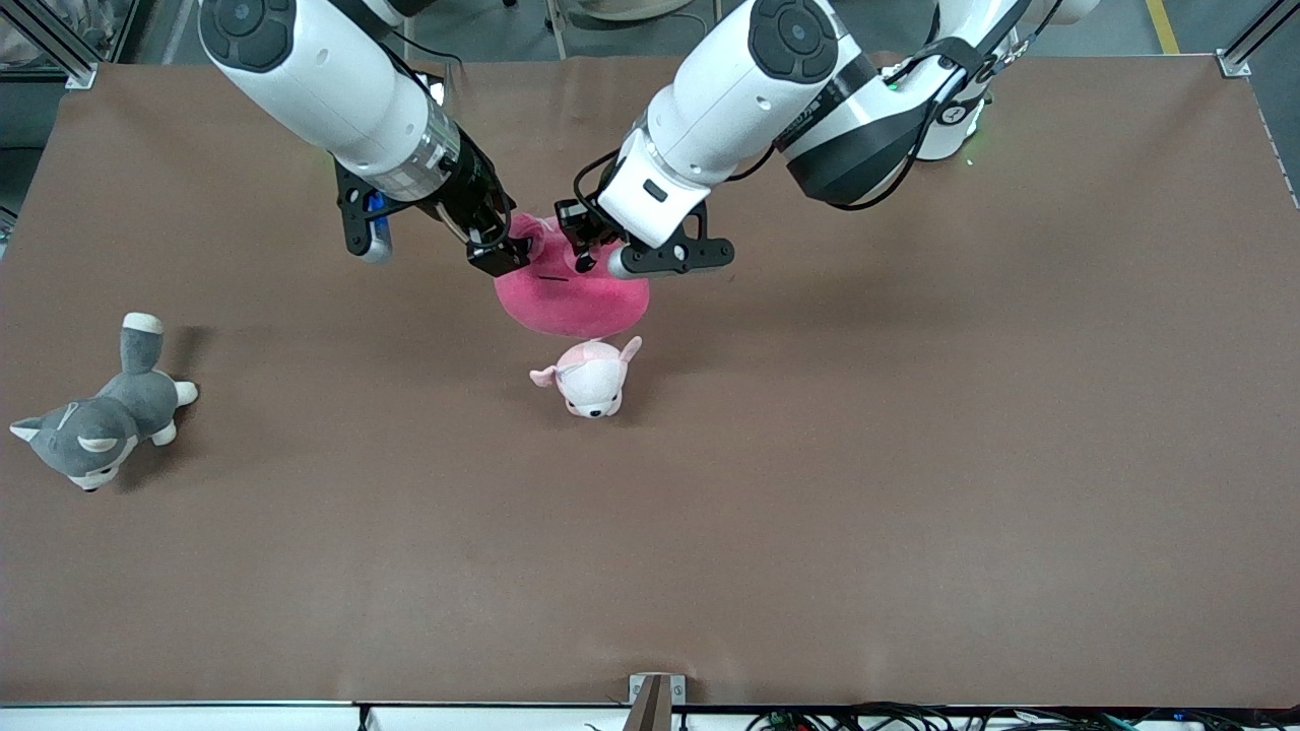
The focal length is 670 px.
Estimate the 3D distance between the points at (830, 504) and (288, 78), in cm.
90.5
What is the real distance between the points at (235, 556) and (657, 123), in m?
0.97
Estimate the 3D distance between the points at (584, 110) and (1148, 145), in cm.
108.7
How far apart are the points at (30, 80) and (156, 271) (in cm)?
198.4
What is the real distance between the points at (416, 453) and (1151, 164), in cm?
144.3
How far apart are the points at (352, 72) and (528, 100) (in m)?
0.97
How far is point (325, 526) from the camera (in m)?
1.06
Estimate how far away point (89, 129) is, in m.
1.33
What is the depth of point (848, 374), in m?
1.12
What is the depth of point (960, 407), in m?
1.10
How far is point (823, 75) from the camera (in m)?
0.44
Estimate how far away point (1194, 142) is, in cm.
128.6
